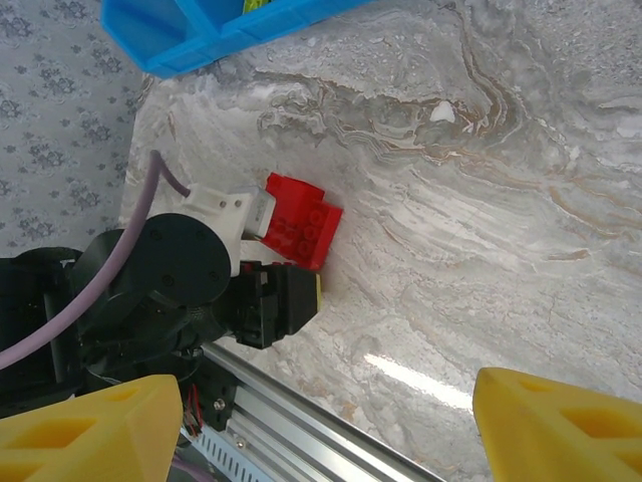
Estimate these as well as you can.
**Question:** depth check: the spot at (304, 16) vs the spot at (488, 328), which is farther
Tell me briefly.
**Answer:** The spot at (304, 16), it's more distant.

**Question:** Depth estimate for the spot at (212, 125), please. Give it in mm. Tell me briefly.
**Answer:** About 516 mm.

**Question:** Is it the case that the spot at (149, 121) is closer to the camera than the spot at (512, 57)?
**Answer:** no

